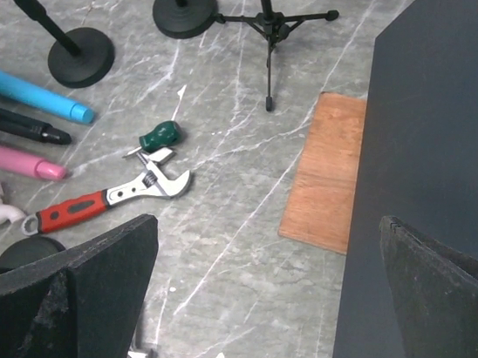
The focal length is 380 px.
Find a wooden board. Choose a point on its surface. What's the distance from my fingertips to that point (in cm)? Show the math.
Where the fingertips would meet: pixel (266, 221), depth ≈ 14.9 cm
Wooden board: pixel (327, 171), depth ≈ 52.1 cm
Ahead = object depth − fingertip depth = 52.1 − 14.9 = 37.2 cm
Right of the fingertips ≈ 7.0 cm
Down from the fingertips ≈ -2.2 cm
Total distance = √(ahead² + right² + down²) = √(37.2² + 7.0² + (-2.2)²) = 37.9 cm
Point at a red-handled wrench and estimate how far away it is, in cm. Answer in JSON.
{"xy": [100, 197], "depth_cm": 53.5}
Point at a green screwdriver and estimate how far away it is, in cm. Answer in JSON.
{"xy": [161, 135], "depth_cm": 54.2}
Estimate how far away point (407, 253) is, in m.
0.113
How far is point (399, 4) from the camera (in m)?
0.606
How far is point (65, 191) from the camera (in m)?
0.560
